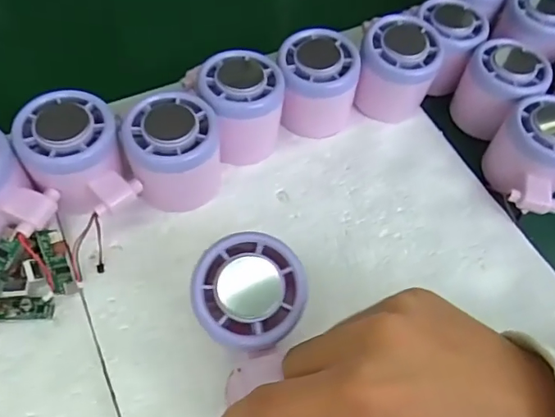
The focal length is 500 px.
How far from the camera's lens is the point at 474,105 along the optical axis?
0.36 meters

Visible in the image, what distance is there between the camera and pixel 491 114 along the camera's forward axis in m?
0.35

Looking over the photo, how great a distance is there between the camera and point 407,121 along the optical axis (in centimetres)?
37.0

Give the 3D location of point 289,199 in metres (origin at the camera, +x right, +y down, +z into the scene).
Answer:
(0.008, -0.006, 0.332)

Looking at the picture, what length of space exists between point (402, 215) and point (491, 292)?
0.07 m

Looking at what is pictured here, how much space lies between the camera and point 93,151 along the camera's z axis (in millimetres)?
283

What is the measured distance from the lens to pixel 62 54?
88.3 centimetres

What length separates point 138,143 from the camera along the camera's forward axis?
284mm

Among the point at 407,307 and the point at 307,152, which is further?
the point at 307,152

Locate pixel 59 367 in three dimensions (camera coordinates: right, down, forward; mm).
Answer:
(-117, 85, 265)

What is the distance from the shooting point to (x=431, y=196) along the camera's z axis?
1.115 feet

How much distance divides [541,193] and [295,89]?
17.2 cm

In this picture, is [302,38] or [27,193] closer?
[27,193]

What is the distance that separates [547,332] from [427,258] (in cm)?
8.0

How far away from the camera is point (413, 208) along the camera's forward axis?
335mm

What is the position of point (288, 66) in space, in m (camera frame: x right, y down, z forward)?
(0.008, -0.093, 0.327)

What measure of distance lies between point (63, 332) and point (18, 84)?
0.71 m

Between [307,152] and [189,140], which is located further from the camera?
[307,152]

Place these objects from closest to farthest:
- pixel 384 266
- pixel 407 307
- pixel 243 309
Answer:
pixel 407 307 < pixel 243 309 < pixel 384 266

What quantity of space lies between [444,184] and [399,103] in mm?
66

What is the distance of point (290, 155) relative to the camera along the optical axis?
1.159 feet

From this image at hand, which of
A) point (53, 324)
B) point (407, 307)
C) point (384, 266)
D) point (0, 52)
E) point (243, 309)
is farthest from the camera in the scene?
point (0, 52)

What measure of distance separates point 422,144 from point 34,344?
28.3 centimetres
